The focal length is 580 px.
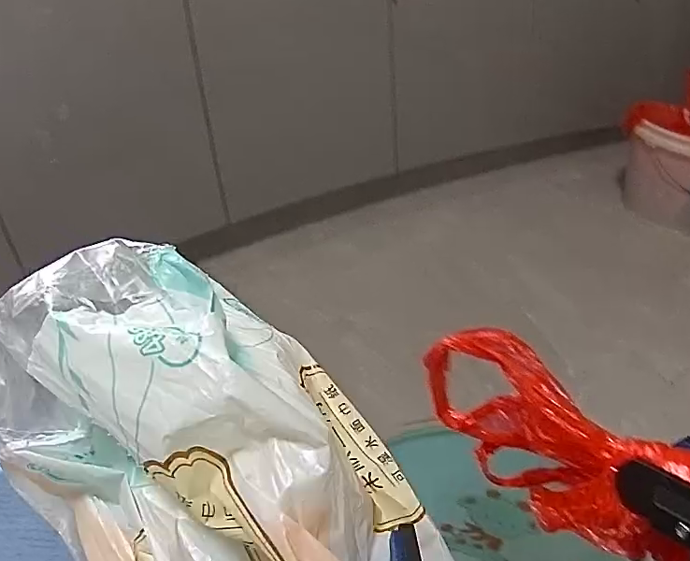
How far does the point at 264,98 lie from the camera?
42.93 inches

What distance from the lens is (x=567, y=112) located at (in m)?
1.495

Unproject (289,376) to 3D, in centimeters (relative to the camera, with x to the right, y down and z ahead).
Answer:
(-1.2, 2.0, 12.2)

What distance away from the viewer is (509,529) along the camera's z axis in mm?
369

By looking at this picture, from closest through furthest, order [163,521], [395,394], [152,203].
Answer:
[163,521] → [395,394] → [152,203]

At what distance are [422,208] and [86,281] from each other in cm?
125.1

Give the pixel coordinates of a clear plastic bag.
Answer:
(191, 463)

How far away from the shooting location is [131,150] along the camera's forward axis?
1.011 m

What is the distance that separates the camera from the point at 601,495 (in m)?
0.180

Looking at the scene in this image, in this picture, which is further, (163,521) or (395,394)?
(395,394)

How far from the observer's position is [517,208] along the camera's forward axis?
1340mm

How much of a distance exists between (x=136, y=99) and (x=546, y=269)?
85.4 cm

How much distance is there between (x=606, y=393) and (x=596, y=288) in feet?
0.946

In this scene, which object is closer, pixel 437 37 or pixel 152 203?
pixel 152 203

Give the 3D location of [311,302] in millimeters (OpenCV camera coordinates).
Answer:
(-62, 41, 1091)

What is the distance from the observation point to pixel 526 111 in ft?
4.677

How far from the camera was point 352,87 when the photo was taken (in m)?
1.167

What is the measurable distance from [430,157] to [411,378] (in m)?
0.643
